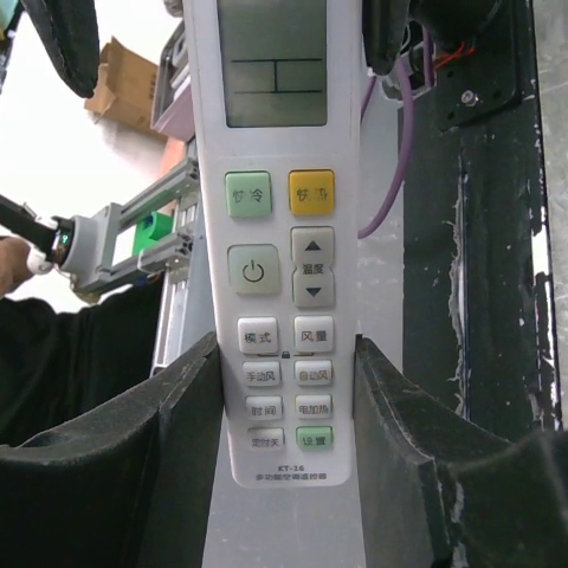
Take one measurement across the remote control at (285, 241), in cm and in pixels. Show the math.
Real size ≈ 3.4 cm
Endpoints: (208, 246), (357, 237)
Size in the image = √((357 - 208)² + (246 - 237)²) = 149 px
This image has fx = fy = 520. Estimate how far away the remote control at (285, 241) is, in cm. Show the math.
Depth = focal length × real size / size in the image = 520 × 3.4 / 149 = 11.9 cm
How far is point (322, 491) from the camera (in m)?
0.433
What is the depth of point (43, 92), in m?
2.562
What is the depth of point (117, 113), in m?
2.591
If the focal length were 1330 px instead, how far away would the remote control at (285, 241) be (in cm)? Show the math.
Depth = focal length × real size / size in the image = 1330 × 3.4 / 149 = 30.3 cm
